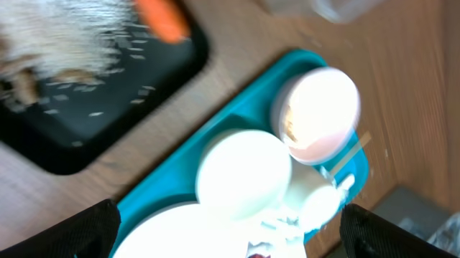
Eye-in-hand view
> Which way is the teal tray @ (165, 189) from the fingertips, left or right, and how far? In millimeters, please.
Roughly 80mm left.
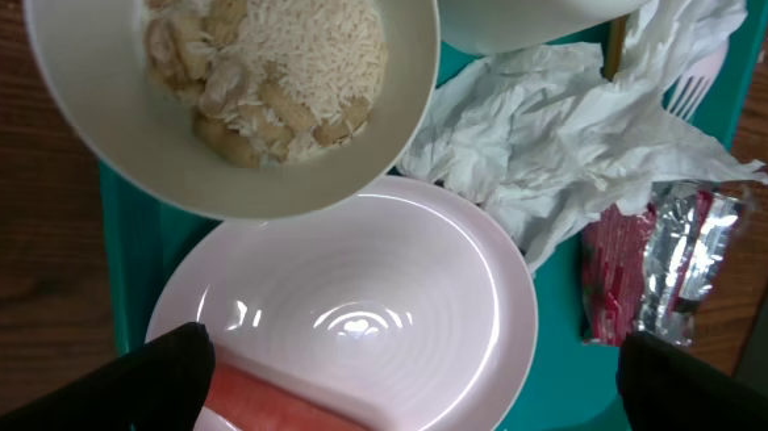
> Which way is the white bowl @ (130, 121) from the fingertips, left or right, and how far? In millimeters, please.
Roughly 97mm left.
